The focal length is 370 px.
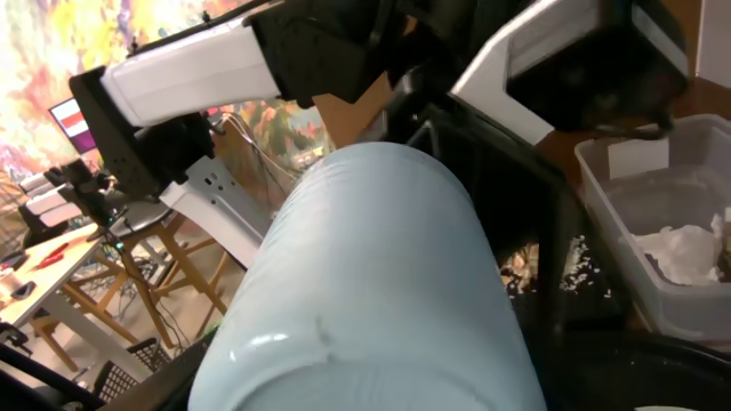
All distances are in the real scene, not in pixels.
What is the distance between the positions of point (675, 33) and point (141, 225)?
5.963 feet

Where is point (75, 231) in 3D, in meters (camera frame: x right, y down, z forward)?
(-1.175, 0.110, 1.506)

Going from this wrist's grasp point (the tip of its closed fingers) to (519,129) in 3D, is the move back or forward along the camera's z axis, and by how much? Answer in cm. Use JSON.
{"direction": "forward", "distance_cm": 6.2}

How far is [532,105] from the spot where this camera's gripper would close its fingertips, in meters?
0.113

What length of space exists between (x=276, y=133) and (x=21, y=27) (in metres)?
1.763

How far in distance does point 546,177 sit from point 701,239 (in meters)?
0.444

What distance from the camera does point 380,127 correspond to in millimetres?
161

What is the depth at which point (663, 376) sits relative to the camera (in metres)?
0.385

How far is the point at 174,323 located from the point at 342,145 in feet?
5.911

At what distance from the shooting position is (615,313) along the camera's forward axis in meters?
0.454

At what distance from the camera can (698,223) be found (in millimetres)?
516

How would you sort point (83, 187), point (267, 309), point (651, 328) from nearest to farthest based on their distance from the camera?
point (267, 309)
point (651, 328)
point (83, 187)

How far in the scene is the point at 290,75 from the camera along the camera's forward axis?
9.71 inches

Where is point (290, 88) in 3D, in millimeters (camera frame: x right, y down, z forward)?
(-49, -79, 253)

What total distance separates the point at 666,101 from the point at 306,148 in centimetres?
269.1

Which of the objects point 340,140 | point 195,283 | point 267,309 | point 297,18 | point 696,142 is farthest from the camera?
point 195,283

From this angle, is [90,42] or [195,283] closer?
[195,283]

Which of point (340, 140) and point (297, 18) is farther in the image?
point (340, 140)

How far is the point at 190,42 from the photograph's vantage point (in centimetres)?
27.1

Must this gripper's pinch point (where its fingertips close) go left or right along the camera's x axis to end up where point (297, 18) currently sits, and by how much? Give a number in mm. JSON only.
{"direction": "left", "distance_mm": 38}

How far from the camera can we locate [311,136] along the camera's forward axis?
106.37 inches

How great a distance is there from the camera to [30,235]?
154.2 cm

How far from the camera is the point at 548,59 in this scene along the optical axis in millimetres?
129

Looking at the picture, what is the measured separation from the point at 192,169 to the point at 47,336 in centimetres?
233.7

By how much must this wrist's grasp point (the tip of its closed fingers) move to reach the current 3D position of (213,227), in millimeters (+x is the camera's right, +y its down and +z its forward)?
(-165, -9, 316)

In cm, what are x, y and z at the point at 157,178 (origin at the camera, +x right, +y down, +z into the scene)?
(-20.5, -2.6, 36.8)

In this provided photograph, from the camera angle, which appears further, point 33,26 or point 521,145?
point 33,26
